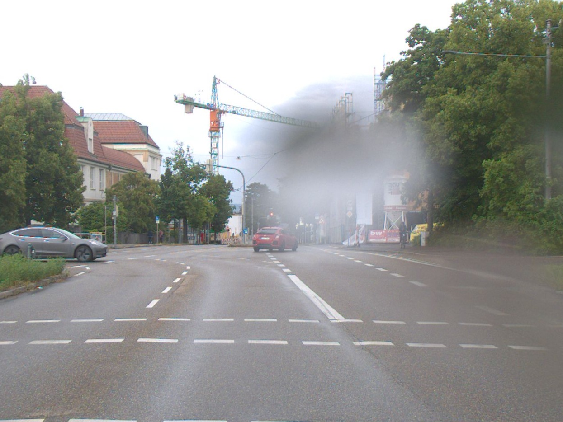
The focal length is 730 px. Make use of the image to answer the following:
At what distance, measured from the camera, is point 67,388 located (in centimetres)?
668

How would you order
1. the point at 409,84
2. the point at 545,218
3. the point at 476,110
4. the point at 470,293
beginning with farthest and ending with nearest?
the point at 409,84 > the point at 476,110 > the point at 545,218 > the point at 470,293

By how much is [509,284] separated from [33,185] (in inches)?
1910

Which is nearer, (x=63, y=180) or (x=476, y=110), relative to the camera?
(x=476, y=110)

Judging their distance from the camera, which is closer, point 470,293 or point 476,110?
point 470,293

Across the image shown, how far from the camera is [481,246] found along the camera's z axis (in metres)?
40.7

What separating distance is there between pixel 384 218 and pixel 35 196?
3699 cm

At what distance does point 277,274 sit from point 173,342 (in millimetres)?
13424

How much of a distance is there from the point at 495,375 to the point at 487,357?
3.70 feet

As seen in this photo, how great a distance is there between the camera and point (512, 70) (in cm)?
3919

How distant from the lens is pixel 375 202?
7898cm

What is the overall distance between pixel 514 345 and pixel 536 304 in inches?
237

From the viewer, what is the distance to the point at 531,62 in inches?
1650

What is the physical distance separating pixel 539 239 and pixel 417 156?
959 centimetres

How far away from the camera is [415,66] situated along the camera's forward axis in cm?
4725

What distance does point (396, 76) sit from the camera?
48083 millimetres

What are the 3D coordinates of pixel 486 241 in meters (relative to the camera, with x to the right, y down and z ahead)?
(11.09, 1.60, 39.88)

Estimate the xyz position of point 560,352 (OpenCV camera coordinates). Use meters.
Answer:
(3.53, 1.71, 9.32)

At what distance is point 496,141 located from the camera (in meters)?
39.2

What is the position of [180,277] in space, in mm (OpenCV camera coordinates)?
(-2948, 1851, 21277)

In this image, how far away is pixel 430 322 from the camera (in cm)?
1179

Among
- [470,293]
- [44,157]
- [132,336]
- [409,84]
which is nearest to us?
[132,336]

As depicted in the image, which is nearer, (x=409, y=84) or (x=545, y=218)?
(x=545, y=218)
